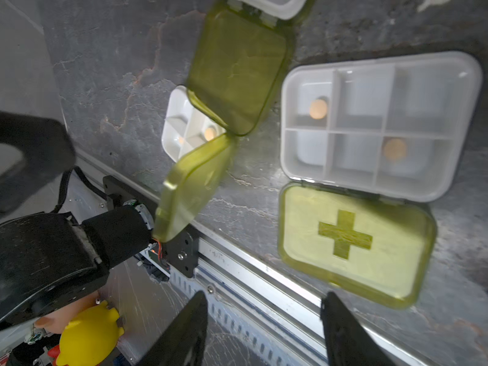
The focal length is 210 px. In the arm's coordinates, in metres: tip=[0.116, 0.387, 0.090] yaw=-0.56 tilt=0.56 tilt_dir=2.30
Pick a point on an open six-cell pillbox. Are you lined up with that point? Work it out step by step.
Open six-cell pillbox: pixel (375, 126)
Spot straight below the gripper: (319, 227)
Gap right in the image ≈ 0.029 m
Gap up in the image ≈ 0.071 m
Image right, in the arm's axes = (cos(yaw), sin(yaw)) = (cos(-0.56), sin(-0.56)) = (0.847, -0.531)
Image up, in the arm's axes = (-sin(yaw), cos(yaw)) = (0.531, 0.847)
Move = gap right · image right + gap up · image up = 0.029 · (0.847, -0.531) + 0.071 · (0.531, 0.847) = (0.062, 0.045) m
Target = tip + move = (0.116, 0.387) + (0.062, 0.045) = (0.178, 0.432) m
Length of the move = √(0.062² + 0.045²) = 0.077 m
Lined up (within 0.02 m)? 0.077 ≥ 0.02, so no
